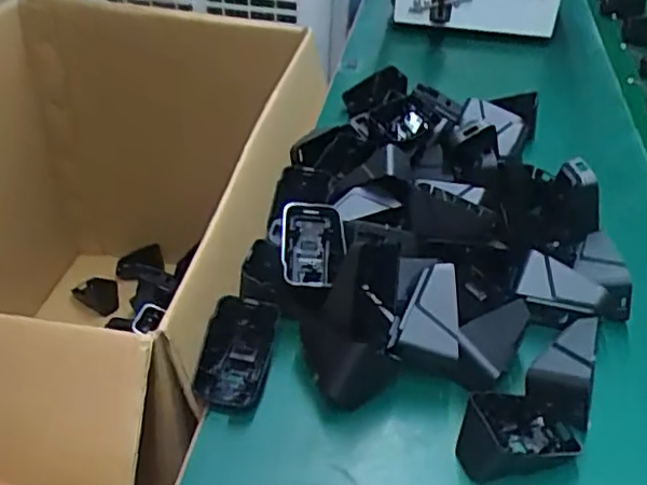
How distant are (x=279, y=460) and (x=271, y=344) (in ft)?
0.23

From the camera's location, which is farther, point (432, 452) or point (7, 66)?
point (7, 66)

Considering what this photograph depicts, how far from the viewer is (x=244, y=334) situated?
1.453ft

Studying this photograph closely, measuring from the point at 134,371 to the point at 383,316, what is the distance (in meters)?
0.17

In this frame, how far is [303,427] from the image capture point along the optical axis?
0.42m

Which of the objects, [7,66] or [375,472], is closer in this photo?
[375,472]

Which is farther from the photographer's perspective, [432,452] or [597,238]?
[597,238]

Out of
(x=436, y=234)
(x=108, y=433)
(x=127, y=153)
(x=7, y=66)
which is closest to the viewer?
(x=108, y=433)

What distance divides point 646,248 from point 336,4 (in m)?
0.52

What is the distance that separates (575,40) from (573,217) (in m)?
0.35

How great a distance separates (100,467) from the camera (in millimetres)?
378

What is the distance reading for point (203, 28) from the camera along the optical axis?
25.89 inches

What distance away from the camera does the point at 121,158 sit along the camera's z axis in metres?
0.83

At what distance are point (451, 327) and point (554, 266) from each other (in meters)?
0.11

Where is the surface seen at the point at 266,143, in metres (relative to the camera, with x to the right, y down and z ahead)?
(-0.083, -0.145, 0.989)

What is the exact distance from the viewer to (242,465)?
1.328ft

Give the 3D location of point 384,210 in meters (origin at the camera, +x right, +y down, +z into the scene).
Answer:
(0.048, -0.025, 0.528)

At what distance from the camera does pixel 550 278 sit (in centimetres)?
48.6

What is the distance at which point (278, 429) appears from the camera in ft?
1.38

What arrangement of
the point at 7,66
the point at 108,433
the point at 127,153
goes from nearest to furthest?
the point at 108,433
the point at 7,66
the point at 127,153

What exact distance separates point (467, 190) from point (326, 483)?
0.882 feet

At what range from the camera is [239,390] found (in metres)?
0.44

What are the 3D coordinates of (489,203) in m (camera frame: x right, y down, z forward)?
(0.133, -0.032, 0.542)
